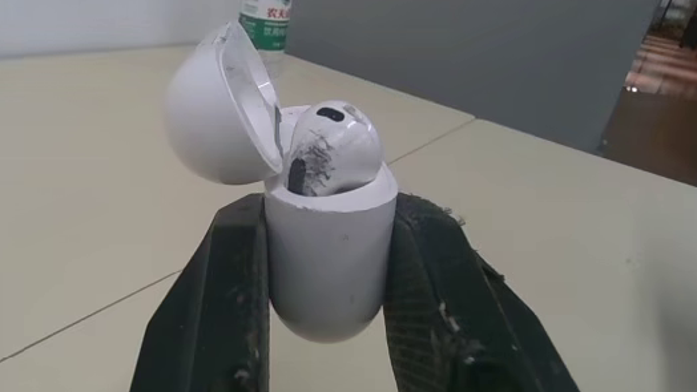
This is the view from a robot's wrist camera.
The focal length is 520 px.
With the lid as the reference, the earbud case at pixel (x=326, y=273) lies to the right in the picture.
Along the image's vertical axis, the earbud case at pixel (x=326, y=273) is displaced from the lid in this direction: down.
